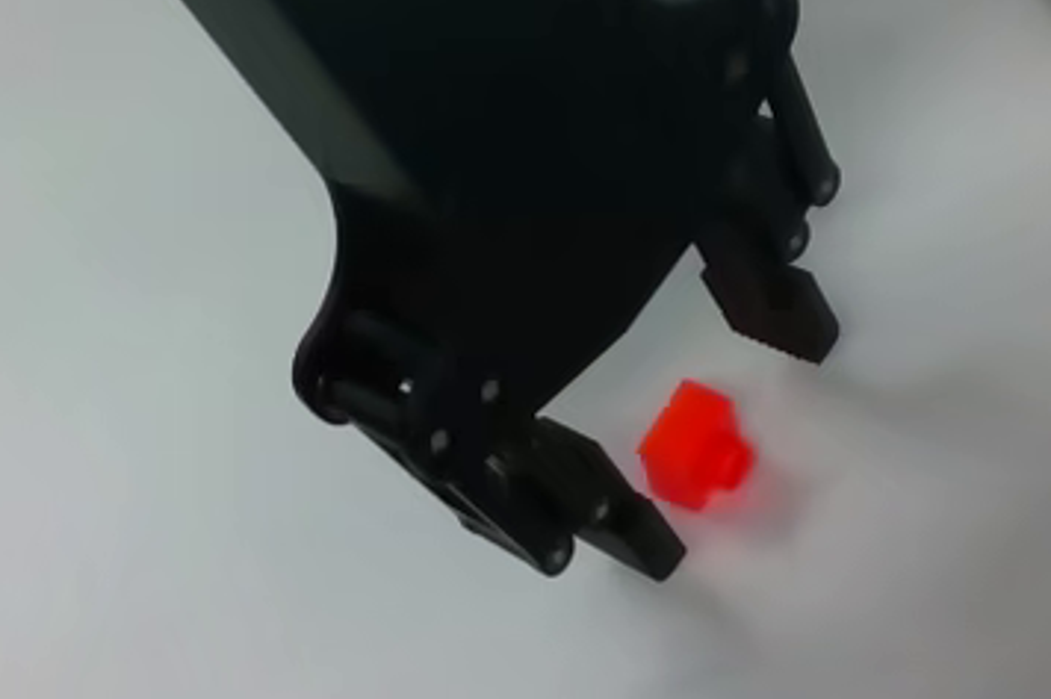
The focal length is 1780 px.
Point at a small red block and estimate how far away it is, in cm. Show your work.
Location: (698, 455)
Opposite edges: (668, 499), (732, 403)
Size in pixels = sqrt((732 - 668)^2 + (499 - 403)^2) = 115 px
Physical size: about 1.9 cm
Depth = focal length * physical size / size in pixels = 1780 * 1.9 / 115 = 29.4 cm
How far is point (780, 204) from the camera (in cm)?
27.2
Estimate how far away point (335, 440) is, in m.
0.330
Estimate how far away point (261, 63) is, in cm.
19.6
